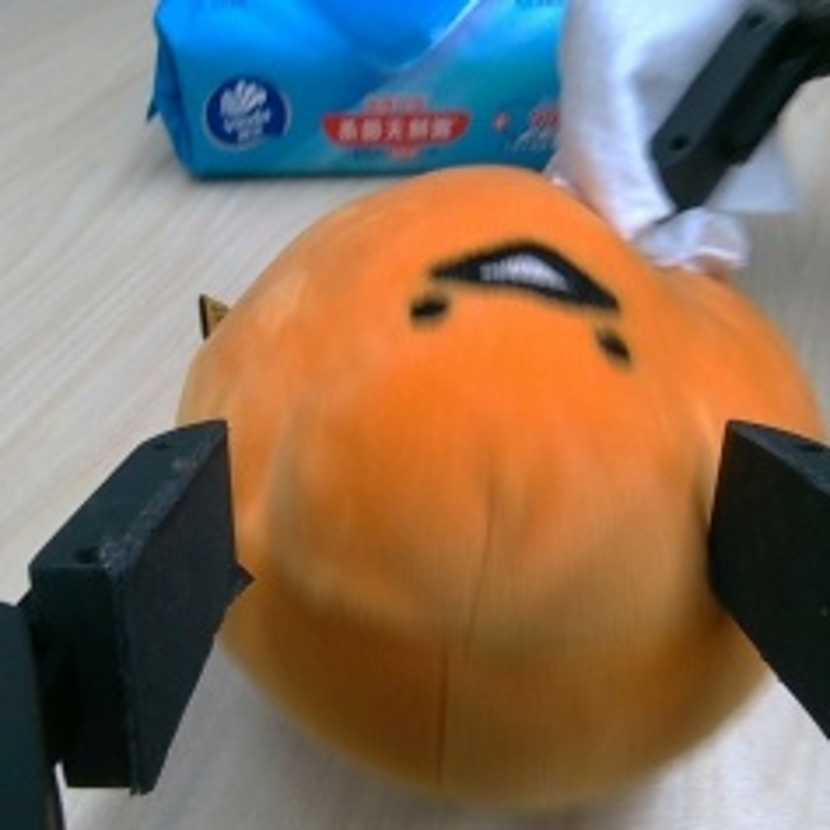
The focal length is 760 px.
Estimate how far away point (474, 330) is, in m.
0.116
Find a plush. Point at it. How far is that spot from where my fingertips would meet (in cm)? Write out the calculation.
Where the fingertips would meet: at (470, 471), depth ≈ 11.4 cm
Plush: at (474, 379), depth ≈ 9.3 cm
Ahead = object depth − fingertip depth = 9.3 − 11.4 = -2.1 cm
Right of the fingertips ≈ -0.1 cm
Down from the fingertips ≈ -1.2 cm
Total distance = √(ahead² + right² + down²) = √((-2.1)² + (-0.1)² + (-1.2)²) = 2.4 cm
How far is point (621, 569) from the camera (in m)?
0.093
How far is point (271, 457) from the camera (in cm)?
10.2
